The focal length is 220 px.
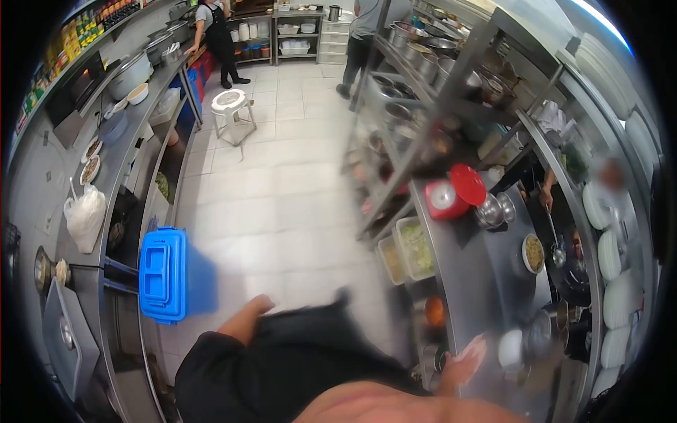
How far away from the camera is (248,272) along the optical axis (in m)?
1.32

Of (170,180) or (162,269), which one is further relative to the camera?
(170,180)

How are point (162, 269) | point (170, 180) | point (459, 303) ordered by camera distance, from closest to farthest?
point (459, 303) → point (162, 269) → point (170, 180)

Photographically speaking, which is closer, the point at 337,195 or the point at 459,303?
the point at 459,303

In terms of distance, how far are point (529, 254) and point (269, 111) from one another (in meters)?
2.63

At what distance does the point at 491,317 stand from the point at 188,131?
8.677 feet

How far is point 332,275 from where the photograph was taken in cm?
141.6

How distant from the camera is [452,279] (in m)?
0.67

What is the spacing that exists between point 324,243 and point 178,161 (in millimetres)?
1532

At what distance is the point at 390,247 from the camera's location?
4.435ft

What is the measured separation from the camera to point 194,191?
166.4 centimetres

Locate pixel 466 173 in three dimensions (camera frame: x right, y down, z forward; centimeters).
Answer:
(46.4, -13.5, 67.0)

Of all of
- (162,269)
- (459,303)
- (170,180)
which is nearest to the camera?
(459,303)

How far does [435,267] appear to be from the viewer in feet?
2.28

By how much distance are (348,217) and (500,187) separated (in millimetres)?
1096

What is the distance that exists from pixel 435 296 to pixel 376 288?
54.2 centimetres

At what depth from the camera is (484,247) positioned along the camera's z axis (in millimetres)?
747

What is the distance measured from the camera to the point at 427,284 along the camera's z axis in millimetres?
900

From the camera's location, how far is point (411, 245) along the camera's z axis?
103.9 centimetres

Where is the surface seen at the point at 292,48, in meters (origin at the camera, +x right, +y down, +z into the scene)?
(-0.666, -2.460, 2.560)

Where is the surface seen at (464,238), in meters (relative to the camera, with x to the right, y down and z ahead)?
(0.502, 0.108, 0.741)

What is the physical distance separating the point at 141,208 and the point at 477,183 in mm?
1774
